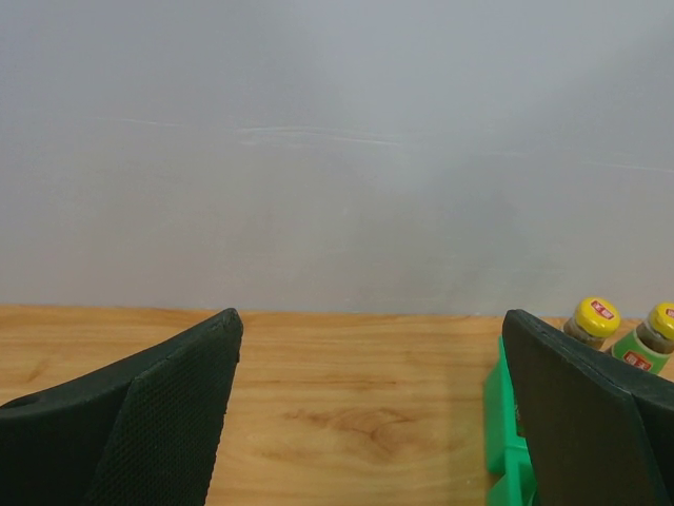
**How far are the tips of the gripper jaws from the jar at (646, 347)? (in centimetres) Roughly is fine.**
33 centimetres.

